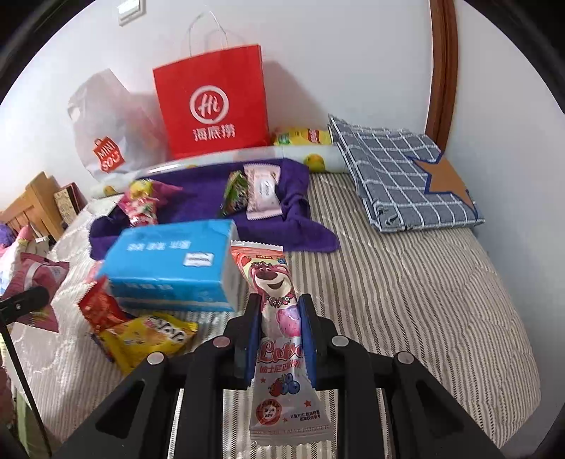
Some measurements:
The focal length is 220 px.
Give the depth of the spot at (290, 62) relative to the camera. Give it in centimeters. Leave out the unit. Answer: 37.6
Compare the depth of the spot at (109, 193) and the spot at (284, 201). Which is farther? Answer: spot at (109, 193)
So how far away from us is the spot at (94, 232) in this picture in centimeters? Leave out the unit. Answer: 26.5
I want to know how far the spot at (290, 62) is from the spot at (94, 232). Give it in centimeters. Leave out the unit. Answer: 53.9
please estimate depth for the spot at (252, 314)
Give it in centimeters. Leave out the unit. Answer: 9.8
